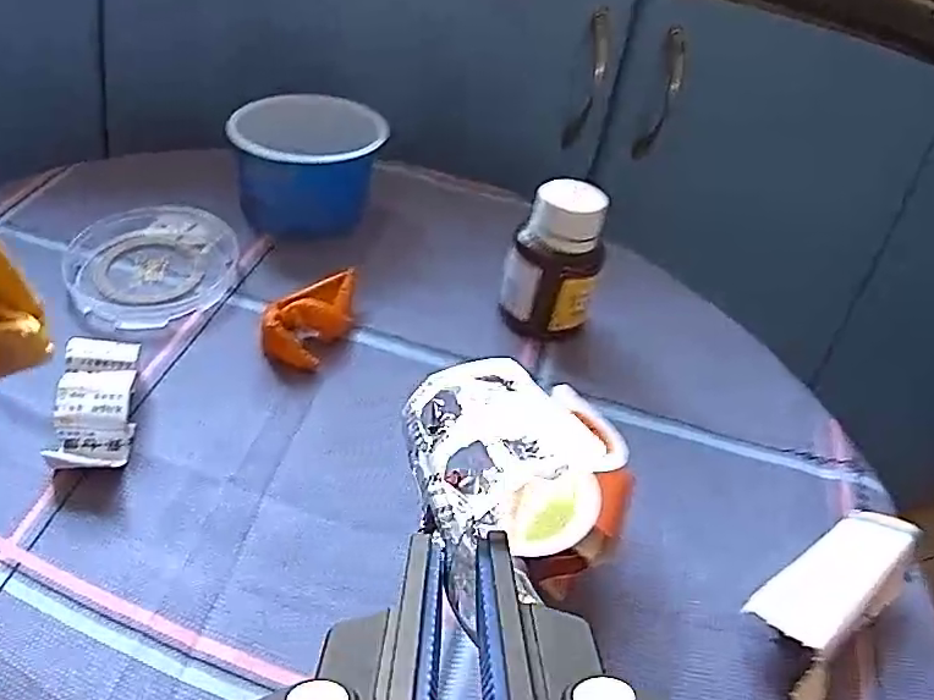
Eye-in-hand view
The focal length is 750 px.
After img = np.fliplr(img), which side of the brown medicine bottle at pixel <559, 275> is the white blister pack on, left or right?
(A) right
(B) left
A
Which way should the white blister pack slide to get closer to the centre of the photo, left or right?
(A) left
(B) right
B
